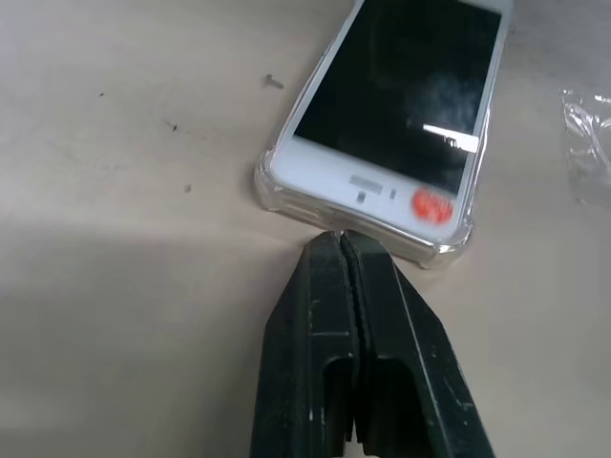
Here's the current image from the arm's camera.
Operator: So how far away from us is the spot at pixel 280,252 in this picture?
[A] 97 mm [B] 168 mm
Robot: [A]
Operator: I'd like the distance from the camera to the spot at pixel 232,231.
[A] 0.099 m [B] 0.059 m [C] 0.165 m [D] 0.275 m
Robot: [A]
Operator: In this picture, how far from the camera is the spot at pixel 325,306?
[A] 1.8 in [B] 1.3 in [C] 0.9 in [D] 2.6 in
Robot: [D]
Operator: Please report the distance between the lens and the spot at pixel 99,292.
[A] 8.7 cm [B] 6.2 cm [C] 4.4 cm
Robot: [A]
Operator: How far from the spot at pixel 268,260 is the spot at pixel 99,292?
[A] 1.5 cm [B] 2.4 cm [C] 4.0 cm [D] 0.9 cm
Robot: [C]
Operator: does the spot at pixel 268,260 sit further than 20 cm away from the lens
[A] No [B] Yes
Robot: [A]
